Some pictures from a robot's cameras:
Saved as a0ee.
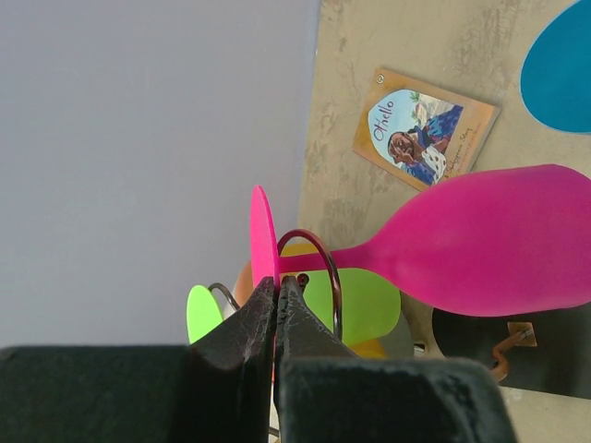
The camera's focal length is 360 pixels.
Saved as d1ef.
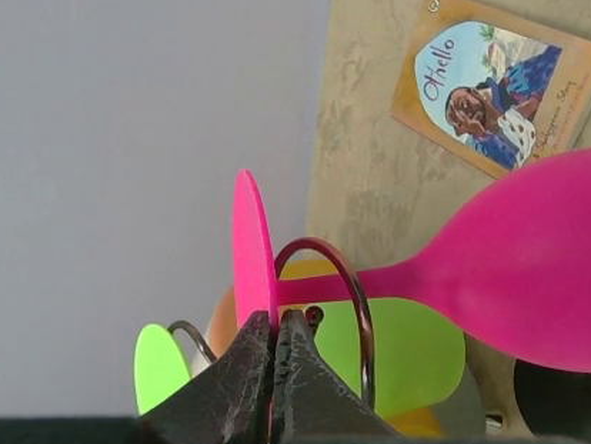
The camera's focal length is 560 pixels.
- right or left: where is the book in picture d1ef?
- Right.
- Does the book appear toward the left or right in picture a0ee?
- Right.
